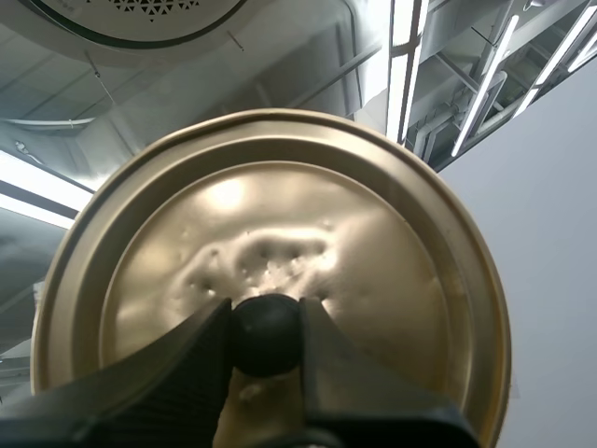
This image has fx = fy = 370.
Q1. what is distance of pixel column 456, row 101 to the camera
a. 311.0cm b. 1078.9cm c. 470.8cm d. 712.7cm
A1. a.

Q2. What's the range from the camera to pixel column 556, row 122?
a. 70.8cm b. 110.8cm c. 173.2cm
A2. a.

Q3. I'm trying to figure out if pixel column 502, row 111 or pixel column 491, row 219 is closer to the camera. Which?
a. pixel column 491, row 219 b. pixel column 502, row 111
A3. a.

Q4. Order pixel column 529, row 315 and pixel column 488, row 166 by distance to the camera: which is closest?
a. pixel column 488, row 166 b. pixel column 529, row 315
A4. b.

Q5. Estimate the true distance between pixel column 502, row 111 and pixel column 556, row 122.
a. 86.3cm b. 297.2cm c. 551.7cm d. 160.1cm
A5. b.

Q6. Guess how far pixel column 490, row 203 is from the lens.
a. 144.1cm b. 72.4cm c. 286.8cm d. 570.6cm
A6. b.

